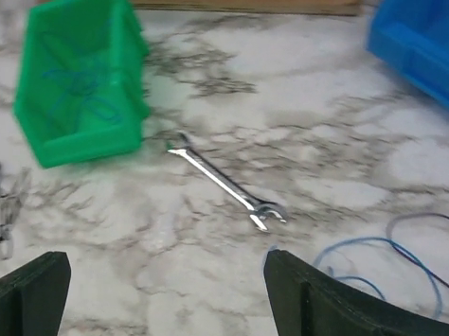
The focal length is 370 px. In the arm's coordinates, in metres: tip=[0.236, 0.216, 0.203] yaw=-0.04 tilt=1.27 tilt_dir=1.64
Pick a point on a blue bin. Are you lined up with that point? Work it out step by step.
Blue bin: pixel (426, 14)
Where the gripper would land if it went straight down: (244, 312)
Offset right in the picture ≈ 0.185 m
Offset up in the picture ≈ 0.246 m
Picture right, in the arm's axes = (cos(yaw), sin(yaw)) = (cos(-0.04), sin(-0.04)) = (0.999, -0.040)
Picture up, in the arm's axes = (-sin(yaw), cos(yaw)) = (0.040, 0.999)
Move = offset right × picture right + offset up × picture up = 0.185 × (0.999, -0.040) + 0.246 × (0.040, 0.999) = (0.195, 0.238) m
Goal = tip + move = (0.236, 0.216) + (0.195, 0.238) = (0.431, 0.454) m
Distance to move = √(0.195² + 0.238²) = 0.308 m
Lined up (within 0.02 m)? 0.308 ≥ 0.02, so no
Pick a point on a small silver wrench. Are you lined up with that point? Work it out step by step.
Small silver wrench: pixel (260, 208)
Where the gripper would land if it went straight down: (244, 312)
Offset right in the picture ≈ 0.021 m
Offset up in the picture ≈ 0.091 m
Picture right, in the arm's axes = (cos(yaw), sin(yaw)) = (cos(-0.04), sin(-0.04)) = (0.999, -0.040)
Picture up, in the arm's axes = (-sin(yaw), cos(yaw)) = (0.040, 0.999)
Move = offset right × picture right + offset up × picture up = 0.021 × (0.999, -0.040) + 0.091 × (0.040, 0.999) = (0.025, 0.090) m
Goal = tip + move = (0.236, 0.216) + (0.025, 0.090) = (0.261, 0.306) m
Distance to move = √(0.025² + 0.090²) = 0.093 m
Lined up (within 0.02 m)? 0.093 ≥ 0.02, so no
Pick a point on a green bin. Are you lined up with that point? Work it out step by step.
Green bin: pixel (80, 109)
Where the gripper would land if it went straight down: (244, 312)
Offset right in the picture ≈ -0.178 m
Offset up in the picture ≈ 0.243 m
Picture right, in the arm's axes = (cos(yaw), sin(yaw)) = (cos(-0.04), sin(-0.04)) = (0.999, -0.040)
Picture up, in the arm's axes = (-sin(yaw), cos(yaw)) = (0.040, 0.999)
Move = offset right × picture right + offset up × picture up = -0.178 × (0.999, -0.040) + 0.243 × (0.040, 0.999) = (-0.168, 0.250) m
Goal = tip + move = (0.236, 0.216) + (-0.168, 0.250) = (0.068, 0.466) m
Distance to move = √((-0.168)² + 0.250²) = 0.301 m
Lined up (within 0.02 m)? 0.301 ≥ 0.02, so no
